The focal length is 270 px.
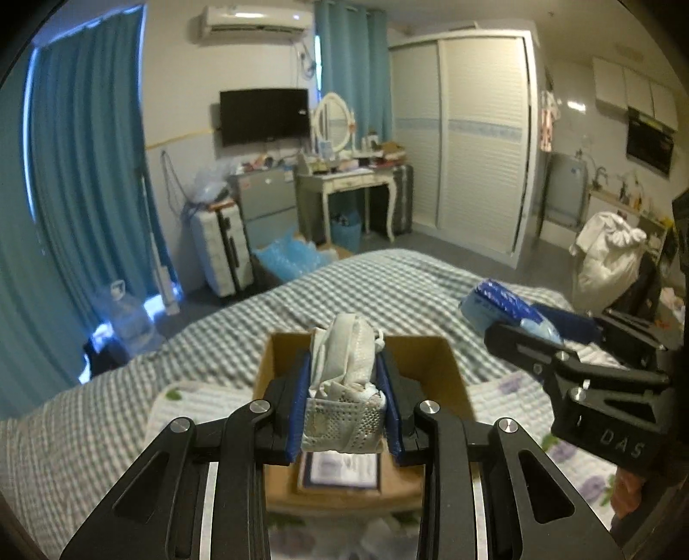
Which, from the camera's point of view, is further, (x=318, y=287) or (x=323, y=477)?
(x=318, y=287)

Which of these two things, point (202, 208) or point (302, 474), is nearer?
point (302, 474)

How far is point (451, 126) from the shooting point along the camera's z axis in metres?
1.866

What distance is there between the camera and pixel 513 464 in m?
0.049

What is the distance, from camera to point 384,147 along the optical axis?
2.074 meters

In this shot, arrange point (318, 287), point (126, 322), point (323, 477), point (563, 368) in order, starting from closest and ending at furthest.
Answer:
1. point (563, 368)
2. point (323, 477)
3. point (318, 287)
4. point (126, 322)

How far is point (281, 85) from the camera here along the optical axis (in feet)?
5.230

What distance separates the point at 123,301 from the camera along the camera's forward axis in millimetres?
1101

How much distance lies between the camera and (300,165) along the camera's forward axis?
192.1cm

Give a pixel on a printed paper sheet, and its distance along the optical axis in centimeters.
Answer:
(342,470), 21.9 centimeters

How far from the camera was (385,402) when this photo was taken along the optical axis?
9.0cm

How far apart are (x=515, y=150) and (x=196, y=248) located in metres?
2.455

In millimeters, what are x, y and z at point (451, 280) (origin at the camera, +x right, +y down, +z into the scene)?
(242, -22, 549)

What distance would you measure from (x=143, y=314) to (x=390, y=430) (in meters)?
1.597

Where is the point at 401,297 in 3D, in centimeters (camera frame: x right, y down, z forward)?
(12.0, 1.6, 52.8)

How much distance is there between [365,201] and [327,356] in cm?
251.1

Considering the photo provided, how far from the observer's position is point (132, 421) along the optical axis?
0.889 feet

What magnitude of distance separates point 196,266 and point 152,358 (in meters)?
1.637
